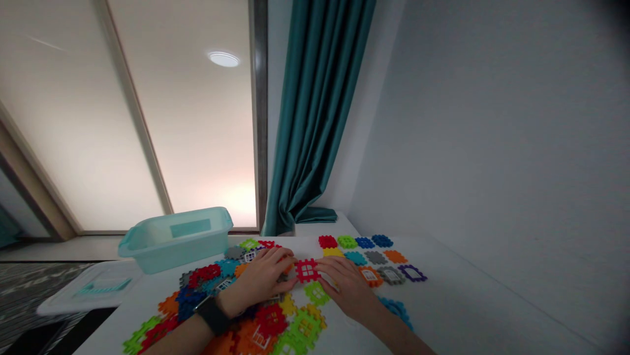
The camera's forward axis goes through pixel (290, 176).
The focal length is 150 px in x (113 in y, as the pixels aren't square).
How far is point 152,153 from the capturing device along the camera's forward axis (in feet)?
3.496

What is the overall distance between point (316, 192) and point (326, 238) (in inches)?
19.58

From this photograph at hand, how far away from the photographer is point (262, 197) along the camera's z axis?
3.917 feet

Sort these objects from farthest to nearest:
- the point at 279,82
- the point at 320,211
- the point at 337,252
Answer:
1. the point at 320,211
2. the point at 279,82
3. the point at 337,252

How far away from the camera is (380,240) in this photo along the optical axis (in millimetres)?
543

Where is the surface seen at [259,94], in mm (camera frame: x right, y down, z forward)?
(-177, -620, 871)

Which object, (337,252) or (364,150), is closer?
(337,252)

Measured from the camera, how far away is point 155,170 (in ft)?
3.723

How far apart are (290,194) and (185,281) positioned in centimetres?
73.0

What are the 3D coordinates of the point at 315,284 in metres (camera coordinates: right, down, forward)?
(0.060, 0.360, 0.387)

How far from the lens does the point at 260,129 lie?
37.63 inches

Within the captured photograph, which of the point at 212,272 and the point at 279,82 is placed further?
the point at 279,82

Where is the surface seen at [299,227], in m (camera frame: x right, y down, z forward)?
(0.060, 0.449, 1.033)

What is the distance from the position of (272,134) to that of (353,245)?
874 millimetres

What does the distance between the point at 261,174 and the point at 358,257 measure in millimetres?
844

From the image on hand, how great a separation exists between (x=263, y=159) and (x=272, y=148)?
117mm

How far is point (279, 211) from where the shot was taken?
1122 mm

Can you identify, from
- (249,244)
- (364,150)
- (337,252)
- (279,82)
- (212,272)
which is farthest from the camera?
(364,150)

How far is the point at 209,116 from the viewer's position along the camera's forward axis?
1.314 meters

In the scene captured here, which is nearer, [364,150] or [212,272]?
[212,272]

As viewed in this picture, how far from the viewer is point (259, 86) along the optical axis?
852mm

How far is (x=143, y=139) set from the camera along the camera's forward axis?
1009 mm

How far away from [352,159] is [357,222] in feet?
2.242
